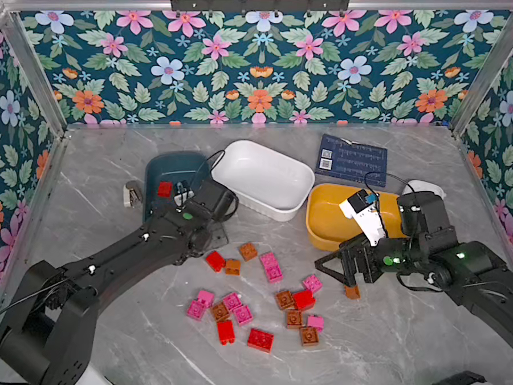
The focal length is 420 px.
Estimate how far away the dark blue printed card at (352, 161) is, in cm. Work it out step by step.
Real size: about 18.1 cm
Opposite edges: (318, 153), (386, 169)
Size in the image = sqrt((386 - 318)^2 + (169 - 153)^2) = 70 px
Distance = focal length * real size / size in the image = 420 * 18.1 / 70 = 108.6 cm
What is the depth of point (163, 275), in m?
0.94
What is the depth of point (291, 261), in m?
0.96
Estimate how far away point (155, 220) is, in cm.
61.6
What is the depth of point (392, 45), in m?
1.06
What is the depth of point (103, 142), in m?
1.19
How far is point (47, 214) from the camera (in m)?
1.05
